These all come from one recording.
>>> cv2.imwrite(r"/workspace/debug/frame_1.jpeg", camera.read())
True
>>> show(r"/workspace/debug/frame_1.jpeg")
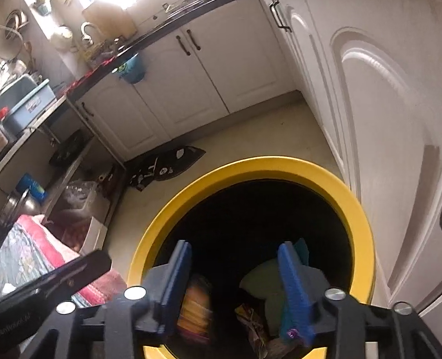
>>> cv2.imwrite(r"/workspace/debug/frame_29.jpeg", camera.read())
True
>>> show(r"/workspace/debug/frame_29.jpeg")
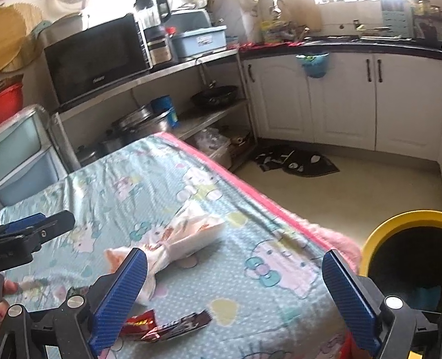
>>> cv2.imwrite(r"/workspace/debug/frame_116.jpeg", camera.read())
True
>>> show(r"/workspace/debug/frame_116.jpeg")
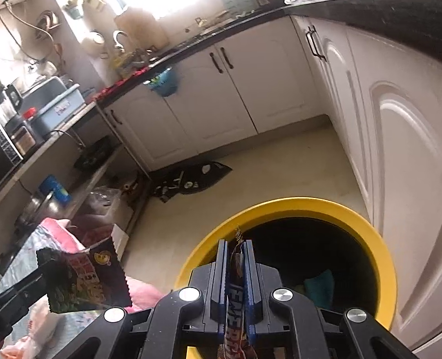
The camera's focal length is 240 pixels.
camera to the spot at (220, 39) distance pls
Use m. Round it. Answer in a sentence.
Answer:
In this image, the depth of the spot at (220, 39) is roughly 1.1 m.
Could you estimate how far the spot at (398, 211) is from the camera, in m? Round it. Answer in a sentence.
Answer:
The distance between the lens and the spot at (398, 211) is 0.3 m.
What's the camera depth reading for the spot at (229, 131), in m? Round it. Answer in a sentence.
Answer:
The spot at (229, 131) sits 1.4 m from the camera.
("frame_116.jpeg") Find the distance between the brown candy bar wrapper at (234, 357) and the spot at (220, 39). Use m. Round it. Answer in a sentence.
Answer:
A straight line from the brown candy bar wrapper at (234, 357) to the spot at (220, 39) would be 1.3 m long.
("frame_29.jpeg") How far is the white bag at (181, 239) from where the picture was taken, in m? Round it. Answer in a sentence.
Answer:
Measured from the camera, the white bag at (181, 239) is 0.3 m away.
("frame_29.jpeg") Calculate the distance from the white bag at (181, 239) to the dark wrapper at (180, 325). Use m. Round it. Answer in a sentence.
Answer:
Measured point to point, the white bag at (181, 239) and the dark wrapper at (180, 325) are 0.1 m apart.
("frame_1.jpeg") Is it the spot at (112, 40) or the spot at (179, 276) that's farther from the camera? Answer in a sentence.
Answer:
From the camera's viewpoint, the farther of the spot at (112, 40) and the spot at (179, 276) is the spot at (112, 40).
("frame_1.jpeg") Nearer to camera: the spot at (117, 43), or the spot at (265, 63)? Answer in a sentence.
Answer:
In the comparison between the spot at (117, 43) and the spot at (265, 63), the closer to the camera is the spot at (265, 63).
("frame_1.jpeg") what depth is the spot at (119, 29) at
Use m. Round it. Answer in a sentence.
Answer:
Looking through the camera, the spot at (119, 29) is about 1.4 m away.
